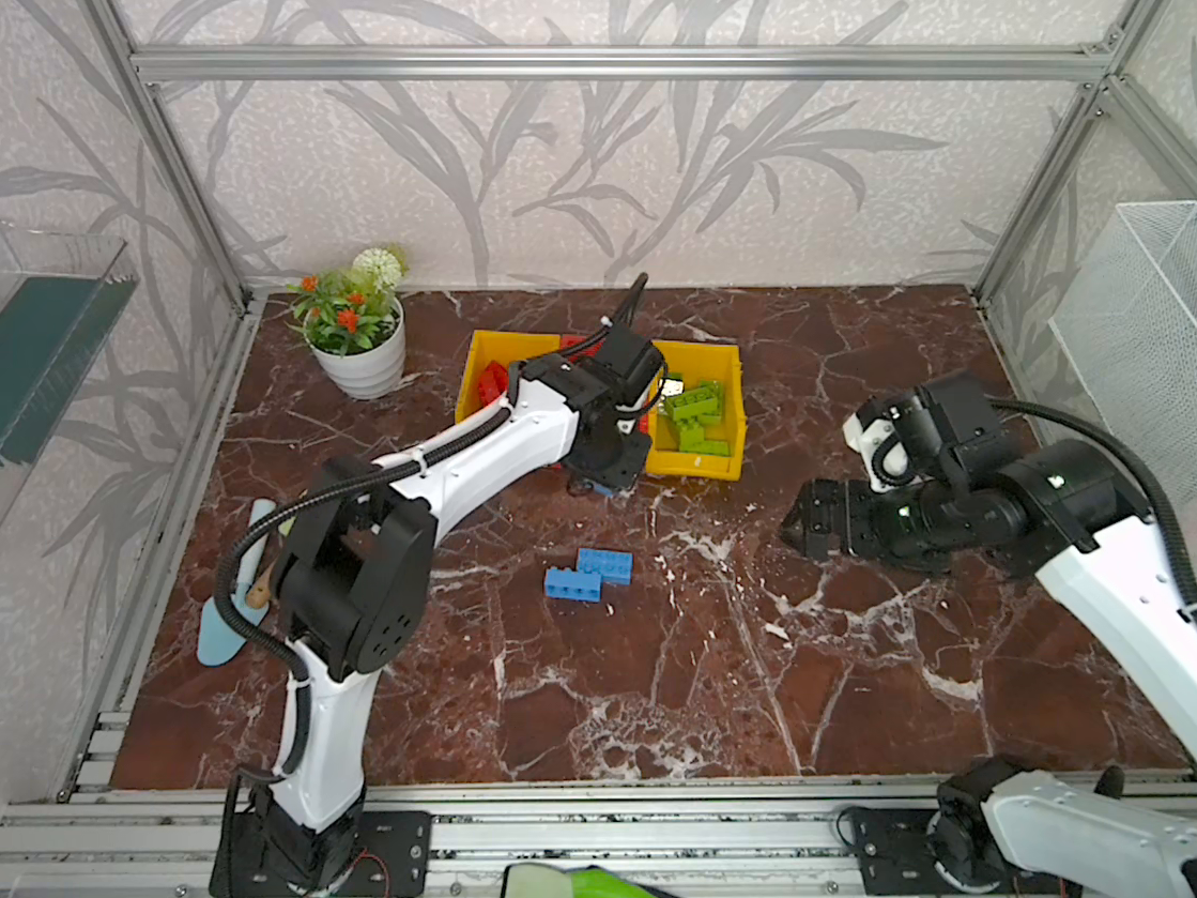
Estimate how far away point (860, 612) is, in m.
0.907
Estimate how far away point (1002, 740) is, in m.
0.820
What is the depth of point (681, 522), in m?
0.981
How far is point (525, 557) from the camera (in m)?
0.952
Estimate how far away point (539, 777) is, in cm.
79.6
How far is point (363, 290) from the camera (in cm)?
102.0
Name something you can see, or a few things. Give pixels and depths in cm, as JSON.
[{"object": "green lego brick", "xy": [695, 409], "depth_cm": 104.1}, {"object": "green lego brick", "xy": [692, 440], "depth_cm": 102.4}, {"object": "potted plant white pot", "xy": [374, 373], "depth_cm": 104.9}]
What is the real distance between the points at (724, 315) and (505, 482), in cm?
68.4
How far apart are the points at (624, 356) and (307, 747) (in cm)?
41.3
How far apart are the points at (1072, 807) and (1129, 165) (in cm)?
76.0
